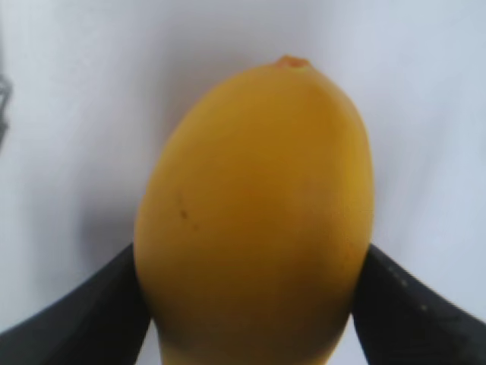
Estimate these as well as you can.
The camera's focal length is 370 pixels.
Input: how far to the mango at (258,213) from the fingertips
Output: roughly 1.8 inches
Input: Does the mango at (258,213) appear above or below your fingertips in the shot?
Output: above
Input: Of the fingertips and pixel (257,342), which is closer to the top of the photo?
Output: the fingertips
